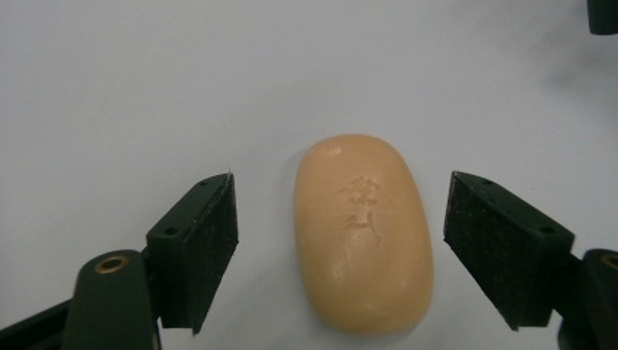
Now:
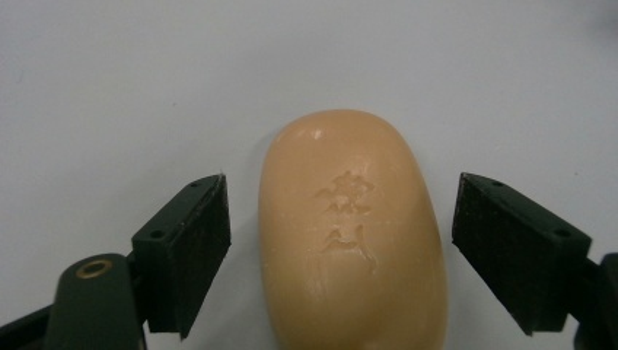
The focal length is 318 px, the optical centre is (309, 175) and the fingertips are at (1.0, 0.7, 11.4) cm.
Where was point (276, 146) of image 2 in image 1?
[306, 159]
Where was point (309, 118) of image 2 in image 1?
[331, 140]
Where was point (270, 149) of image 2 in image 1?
[302, 161]
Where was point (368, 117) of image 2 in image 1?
[375, 140]
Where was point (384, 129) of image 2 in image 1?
[387, 148]
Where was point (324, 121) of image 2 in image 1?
[342, 142]
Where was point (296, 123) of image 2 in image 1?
[321, 143]
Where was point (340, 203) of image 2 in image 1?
[356, 197]
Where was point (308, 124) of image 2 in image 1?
[330, 144]
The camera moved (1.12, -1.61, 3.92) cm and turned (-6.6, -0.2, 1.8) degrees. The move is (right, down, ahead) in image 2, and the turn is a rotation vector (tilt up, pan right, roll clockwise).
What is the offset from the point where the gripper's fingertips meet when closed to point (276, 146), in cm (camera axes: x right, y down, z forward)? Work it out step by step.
In image 1: (306, 159)
Lens distortion: small
Without the rotation = (306, 159) rotated by (6.6, 0.2, -1.8) degrees = (306, 122)
Shift in x = 306 - 276 = 30 px
Pixels from centre = 306 - 309 = -3 px
Depth = (focal length · move right - pixels from centre · move ahead) / shift = (318 · 1.12 - (-3) · 3.92) / 30 = (356.16 - (-11.76)) / 30 = 367.92 / 30 = 12.3 cm
Right of the camera = (x - centre x) · depth / focal length = (276 - 309) · 12.3 / 318 = -1.3 cm
Down from the camera = (y - centre y) · depth / focal length = (146 - 175) · 12.3 / 318 = -1.1 cm
Offset = (right, down, depth) - fingertips = (-1.3, -1.1, 12.3) - (1.0, 0.7, 11.4) = (-2.3, -1.8, 0.9) cm
Would closing now pinch that exact spot? maybe
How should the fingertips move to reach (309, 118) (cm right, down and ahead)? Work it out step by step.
In image 1: (331, 140)
Lens distortion: small
Without the rotation = (331, 140) rotated by (6.6, 0.2, -1.8) degrees = (331, 102)
Shift in x = 331 - 309 = 22 px
Pixels from centre = 331 - 309 = 22 px
Depth = (focal length · move right - pixels from centre · move ahead) / shift = (318 · 1.12 - 22 · 3.92) / 22 = (356.16 - 86.24) / 22 = 269.92 / 22 = 12.3 cm
Right of the camera = (x - centre x) · depth / focal length = (309 - 309) · 12.3 / 318 = 0.0 cm
Down from the camera = (y - centre y) · depth / focal length = (118 - 175) · 12.3 / 318 = -2.2 cm
Offset = (right, down, depth) - fingertips = (0.0, -2.2, 12.3) - (1.0, 0.7, 11.4) = (-1.0, -2.9, 0.9) cm
Would closing now pinch that exact spot? no
